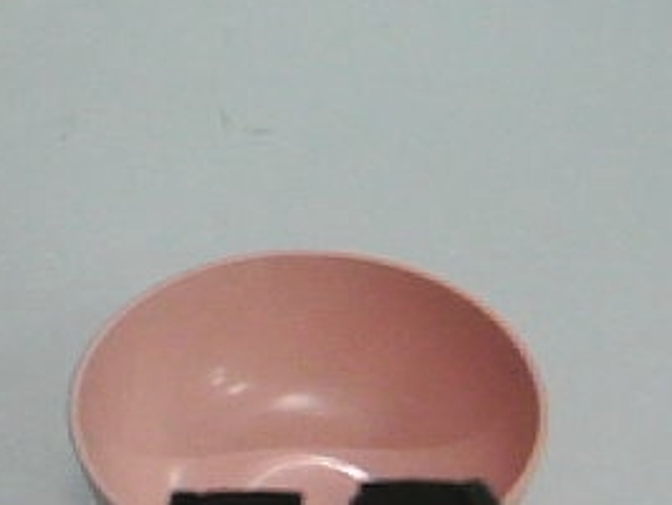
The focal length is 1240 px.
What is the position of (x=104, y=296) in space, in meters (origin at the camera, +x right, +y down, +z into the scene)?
(-0.089, 0.017, 0.477)

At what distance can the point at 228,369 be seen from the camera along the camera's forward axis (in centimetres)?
40.2

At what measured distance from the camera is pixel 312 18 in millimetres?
678

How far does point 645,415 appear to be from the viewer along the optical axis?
0.432 metres

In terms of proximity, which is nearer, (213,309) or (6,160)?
(213,309)

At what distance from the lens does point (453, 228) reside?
0.521 metres

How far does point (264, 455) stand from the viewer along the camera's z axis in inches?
15.59

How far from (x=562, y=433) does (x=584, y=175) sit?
0.166 m

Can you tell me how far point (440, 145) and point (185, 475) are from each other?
0.244 m

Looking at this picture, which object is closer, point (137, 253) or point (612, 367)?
point (612, 367)

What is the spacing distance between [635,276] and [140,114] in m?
0.244

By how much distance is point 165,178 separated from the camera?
546mm

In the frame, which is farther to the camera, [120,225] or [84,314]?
[120,225]

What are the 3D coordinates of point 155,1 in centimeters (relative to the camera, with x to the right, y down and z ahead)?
(-10.2, -14.1, 69.6)

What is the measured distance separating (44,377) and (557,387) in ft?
0.597

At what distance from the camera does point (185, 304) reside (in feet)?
1.285

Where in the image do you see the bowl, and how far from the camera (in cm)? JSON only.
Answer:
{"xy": [309, 385], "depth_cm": 41.0}

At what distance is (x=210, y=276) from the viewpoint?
396mm
